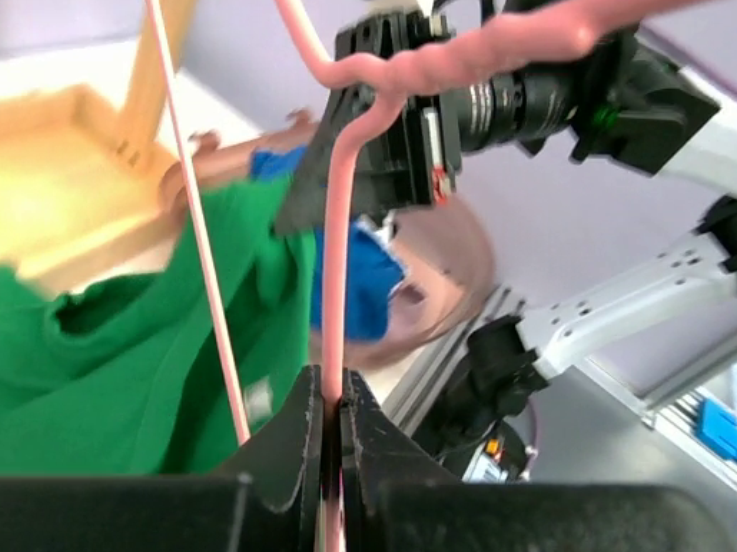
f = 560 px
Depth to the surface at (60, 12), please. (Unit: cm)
around 80.9 centimetres
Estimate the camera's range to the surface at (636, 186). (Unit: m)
around 0.769 metres
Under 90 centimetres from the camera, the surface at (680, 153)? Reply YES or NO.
YES
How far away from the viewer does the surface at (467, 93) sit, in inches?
around 12.1 inches
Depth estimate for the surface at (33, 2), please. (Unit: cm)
around 76.0 centimetres
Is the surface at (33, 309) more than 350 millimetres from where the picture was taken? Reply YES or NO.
YES
